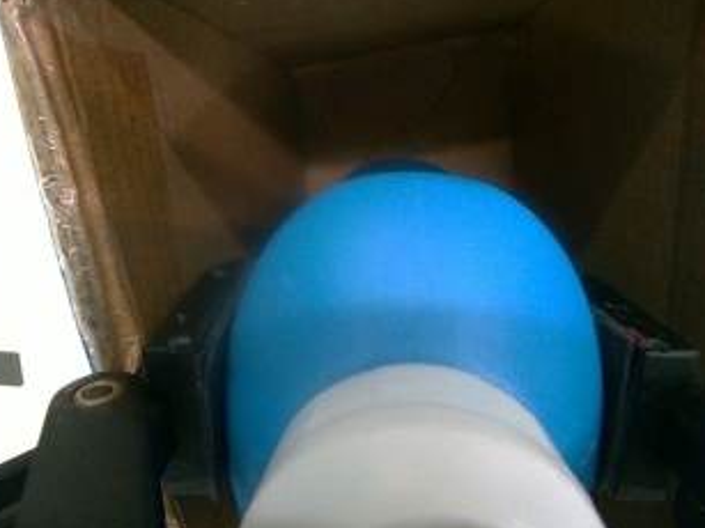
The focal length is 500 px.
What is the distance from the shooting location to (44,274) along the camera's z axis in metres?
0.274

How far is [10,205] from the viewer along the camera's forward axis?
263 millimetres

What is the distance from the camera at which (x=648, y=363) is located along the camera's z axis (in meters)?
0.068

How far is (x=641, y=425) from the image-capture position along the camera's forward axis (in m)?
0.072

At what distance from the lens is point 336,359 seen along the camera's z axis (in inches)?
2.53

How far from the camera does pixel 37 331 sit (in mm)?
285

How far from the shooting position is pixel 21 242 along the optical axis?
0.882 feet

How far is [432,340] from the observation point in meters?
0.063

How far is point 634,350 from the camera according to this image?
0.070m
